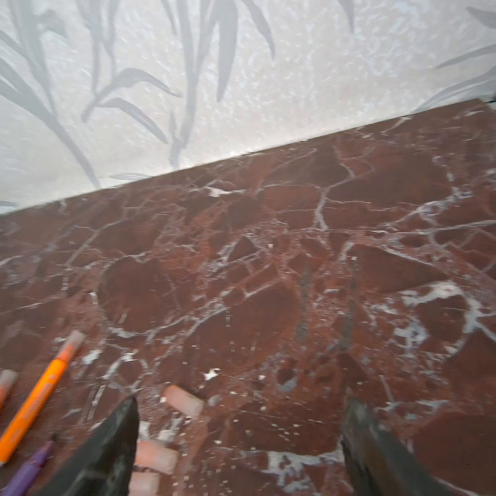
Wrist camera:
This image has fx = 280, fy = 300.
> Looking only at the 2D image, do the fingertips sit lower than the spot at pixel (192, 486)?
no
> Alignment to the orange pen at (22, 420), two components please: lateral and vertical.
22.0 centimetres to the left and 19.1 centimetres down
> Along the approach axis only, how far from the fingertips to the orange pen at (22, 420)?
12.5 centimetres
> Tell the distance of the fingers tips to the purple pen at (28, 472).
28.5 centimetres
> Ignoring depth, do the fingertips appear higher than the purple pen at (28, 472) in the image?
yes
